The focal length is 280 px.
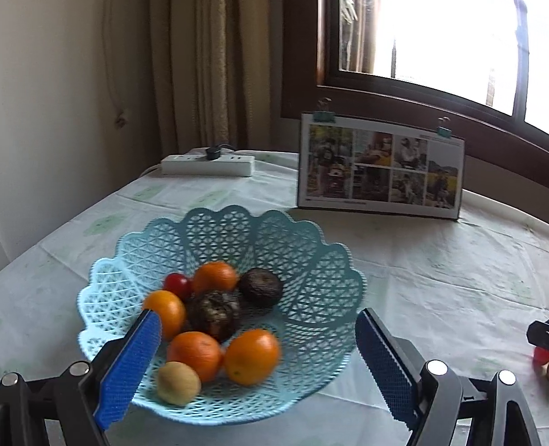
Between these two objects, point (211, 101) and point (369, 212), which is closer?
point (369, 212)

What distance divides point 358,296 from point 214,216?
16.6 centimetres

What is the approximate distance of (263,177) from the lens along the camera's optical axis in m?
0.51

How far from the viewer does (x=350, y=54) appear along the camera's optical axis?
2.709 ft

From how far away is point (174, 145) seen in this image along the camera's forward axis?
832 mm

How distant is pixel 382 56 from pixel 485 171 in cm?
55.5

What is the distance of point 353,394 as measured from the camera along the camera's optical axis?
16.5 centimetres

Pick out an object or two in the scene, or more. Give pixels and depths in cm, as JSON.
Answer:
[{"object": "red tomato", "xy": [177, 285], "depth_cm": 22.2}, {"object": "photo calendar", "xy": [381, 171], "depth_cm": 39.5}, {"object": "white power strip", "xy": [208, 164], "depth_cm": 50.7}, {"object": "light blue lattice basket", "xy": [303, 268], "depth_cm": 25.0}]

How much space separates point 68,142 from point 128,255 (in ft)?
1.87

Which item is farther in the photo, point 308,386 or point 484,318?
point 484,318

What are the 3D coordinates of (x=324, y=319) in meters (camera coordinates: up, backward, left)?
(-0.074, -0.202, -0.040)

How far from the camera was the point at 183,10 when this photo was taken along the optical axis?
0.60 m

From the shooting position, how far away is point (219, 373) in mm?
174

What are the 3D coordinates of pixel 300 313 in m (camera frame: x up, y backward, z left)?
(-0.077, -0.223, -0.023)

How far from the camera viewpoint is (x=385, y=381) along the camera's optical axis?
76 millimetres

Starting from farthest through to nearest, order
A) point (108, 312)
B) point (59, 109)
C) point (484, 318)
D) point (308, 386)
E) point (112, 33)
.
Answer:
1. point (112, 33)
2. point (59, 109)
3. point (484, 318)
4. point (108, 312)
5. point (308, 386)

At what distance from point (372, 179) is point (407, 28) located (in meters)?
0.83

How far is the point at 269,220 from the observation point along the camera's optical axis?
27.6 cm
